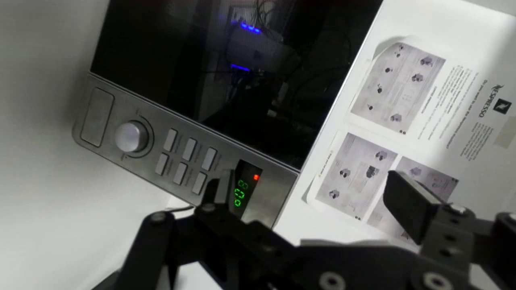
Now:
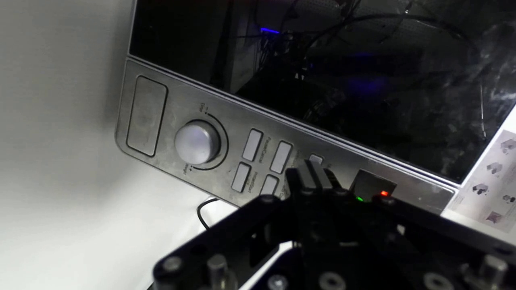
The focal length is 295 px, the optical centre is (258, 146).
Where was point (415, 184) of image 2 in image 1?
[273, 169]
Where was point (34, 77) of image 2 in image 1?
[15, 79]
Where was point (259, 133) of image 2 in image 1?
[175, 131]
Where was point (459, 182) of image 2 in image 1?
[299, 168]
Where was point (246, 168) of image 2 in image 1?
[166, 157]
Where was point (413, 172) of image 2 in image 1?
[273, 162]
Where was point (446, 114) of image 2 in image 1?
[289, 122]
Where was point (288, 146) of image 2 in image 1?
[194, 141]
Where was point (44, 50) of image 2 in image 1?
[25, 61]
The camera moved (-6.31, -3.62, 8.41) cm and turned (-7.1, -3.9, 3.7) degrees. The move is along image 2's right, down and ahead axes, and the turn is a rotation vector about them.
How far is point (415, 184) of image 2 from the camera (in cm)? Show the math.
Same point in image 1: (273, 169)
Lens distortion: small
With the camera's turn undone = (273, 169) rotated by (7.1, 3.9, -3.7) degrees = (293, 131)
Shift in x = 293 − 415 = -122 px
Pixels from centre = 293 − 258 = 35 px
Depth = (focal length × move right − pixels from centre × move ahead) / shift = (295 × (-6.31) − 35 × 8.41) / (-122) = (-1861.45 − 294.35) / (-122) = -2155.8 / (-122) = 17.7 cm
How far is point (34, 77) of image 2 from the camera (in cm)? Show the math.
Same point in image 1: (15, 79)
Lens distortion: small
With the camera's turn undone = (15, 79) rotated by (7.1, 3.9, -3.7) degrees = (35, 59)
Shift in y = 59 − 77 = -18 px
Pixels from centre = 59 − 146 = -87 px
Depth = (focal length × move down − pixels from centre × move ahead) / shift = (295 × (-3.62) − (-87) × 8.41) / (-18) = (-1067.9 − (-731.67)) / (-18) = -336.23 / (-18) = 18.7 cm
